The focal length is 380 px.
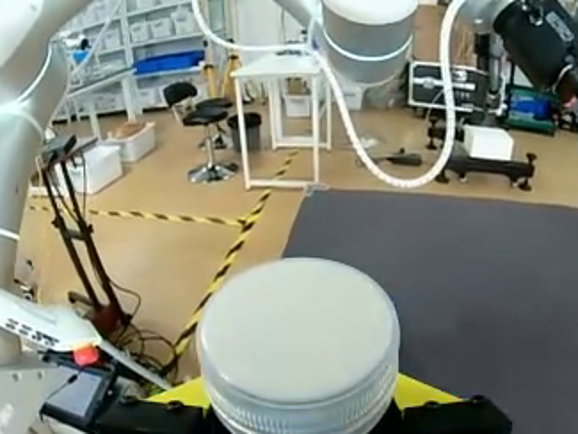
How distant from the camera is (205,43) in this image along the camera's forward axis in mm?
3751

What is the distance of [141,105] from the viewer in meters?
4.174

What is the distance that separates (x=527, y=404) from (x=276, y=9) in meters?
4.271

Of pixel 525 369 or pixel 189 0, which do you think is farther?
pixel 189 0

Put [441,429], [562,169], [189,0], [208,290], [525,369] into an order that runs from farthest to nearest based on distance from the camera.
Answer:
[189,0] → [562,169] → [208,290] → [525,369] → [441,429]

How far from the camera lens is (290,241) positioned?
484 millimetres

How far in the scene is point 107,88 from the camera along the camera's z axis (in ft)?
13.796

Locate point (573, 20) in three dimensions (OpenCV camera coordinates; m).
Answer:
(0.240, -0.178, 0.223)

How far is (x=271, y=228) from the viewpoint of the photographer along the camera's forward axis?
1890mm

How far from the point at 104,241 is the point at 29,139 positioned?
1.713m

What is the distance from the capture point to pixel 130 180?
8.456 feet

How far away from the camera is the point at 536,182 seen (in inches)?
87.39

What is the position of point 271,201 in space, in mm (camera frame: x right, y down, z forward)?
(-101, -86, 2128)

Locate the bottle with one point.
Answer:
(301, 358)

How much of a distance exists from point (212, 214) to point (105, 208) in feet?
2.583

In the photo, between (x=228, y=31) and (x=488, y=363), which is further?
(x=228, y=31)

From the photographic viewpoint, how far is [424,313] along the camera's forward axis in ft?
1.175

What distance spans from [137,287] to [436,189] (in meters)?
1.761
